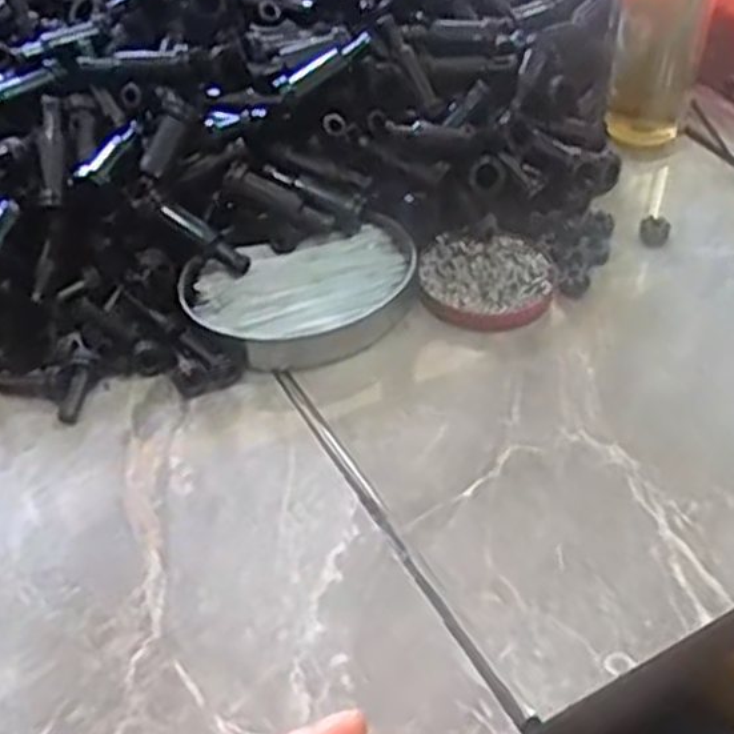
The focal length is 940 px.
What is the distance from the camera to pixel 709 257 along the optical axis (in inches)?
22.68

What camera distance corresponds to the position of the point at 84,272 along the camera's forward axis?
0.533 meters

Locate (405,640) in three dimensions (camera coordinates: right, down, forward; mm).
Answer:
(17, 117, 396)

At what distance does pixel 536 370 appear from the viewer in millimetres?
511

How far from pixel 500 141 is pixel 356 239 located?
0.106 meters

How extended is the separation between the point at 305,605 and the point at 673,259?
0.326m

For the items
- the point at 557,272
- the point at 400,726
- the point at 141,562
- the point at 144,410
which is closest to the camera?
the point at 400,726

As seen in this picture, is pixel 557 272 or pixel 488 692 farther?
pixel 557 272

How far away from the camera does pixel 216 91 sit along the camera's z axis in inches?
23.12

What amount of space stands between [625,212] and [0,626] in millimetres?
440

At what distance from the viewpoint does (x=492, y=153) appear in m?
0.575

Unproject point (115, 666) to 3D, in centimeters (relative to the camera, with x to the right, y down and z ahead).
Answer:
(-10.4, 12.4, 38.8)

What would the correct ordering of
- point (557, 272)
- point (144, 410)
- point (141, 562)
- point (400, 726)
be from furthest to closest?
point (557, 272)
point (144, 410)
point (141, 562)
point (400, 726)

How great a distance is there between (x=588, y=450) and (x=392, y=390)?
0.354 ft

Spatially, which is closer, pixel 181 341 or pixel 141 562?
pixel 141 562

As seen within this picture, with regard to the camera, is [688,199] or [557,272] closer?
[557,272]

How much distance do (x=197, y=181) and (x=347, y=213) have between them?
89 mm

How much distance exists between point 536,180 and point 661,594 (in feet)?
0.990

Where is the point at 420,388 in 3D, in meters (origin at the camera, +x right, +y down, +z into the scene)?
(0.029, 0.012, 0.500)

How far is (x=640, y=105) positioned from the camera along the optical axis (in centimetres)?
65.7

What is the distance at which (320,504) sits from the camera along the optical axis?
17.64 inches

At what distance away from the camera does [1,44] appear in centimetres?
60.9

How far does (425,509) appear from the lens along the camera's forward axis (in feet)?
1.458
